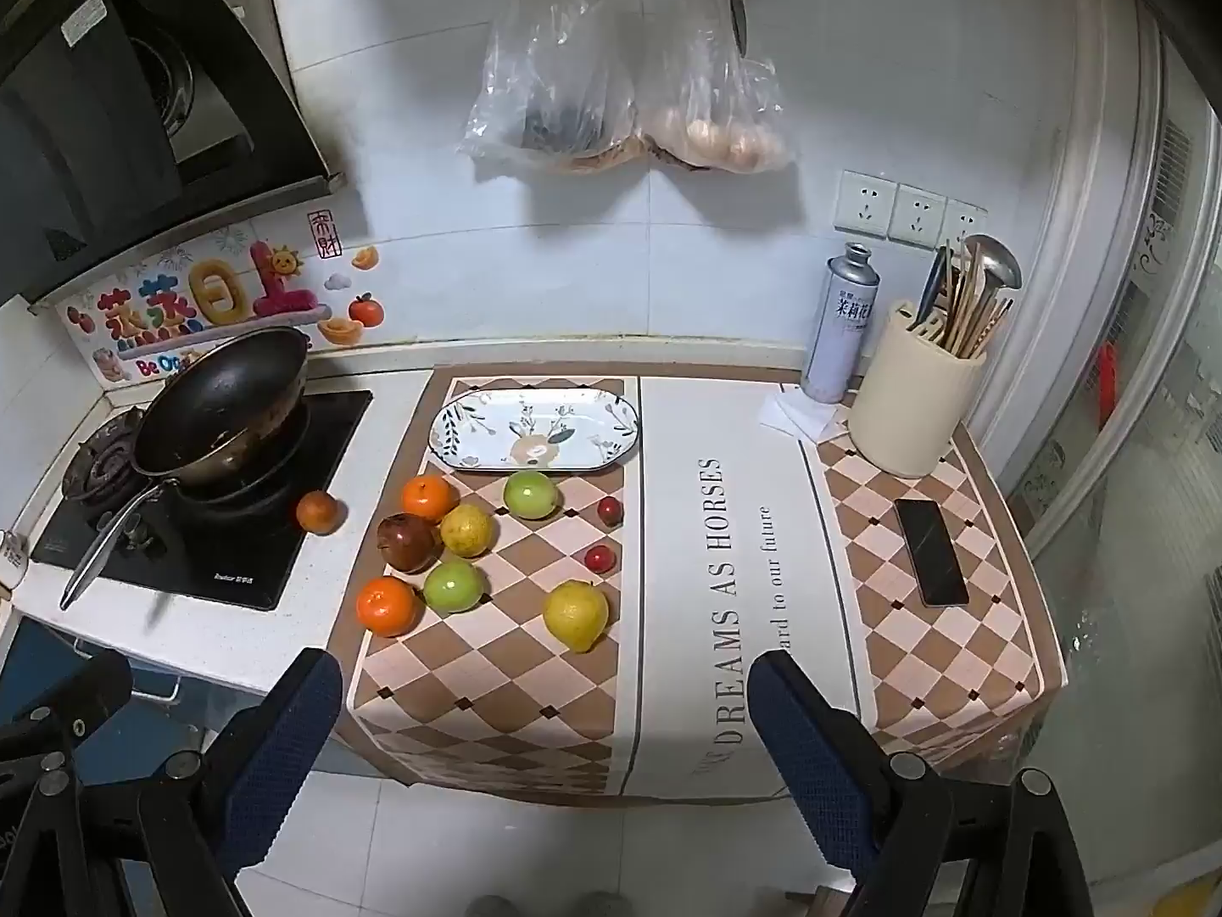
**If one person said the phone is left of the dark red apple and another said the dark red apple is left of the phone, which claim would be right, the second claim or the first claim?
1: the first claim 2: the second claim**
2: the second claim

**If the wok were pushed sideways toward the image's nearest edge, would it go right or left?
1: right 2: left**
2: left

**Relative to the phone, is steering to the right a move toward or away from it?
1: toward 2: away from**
1: toward

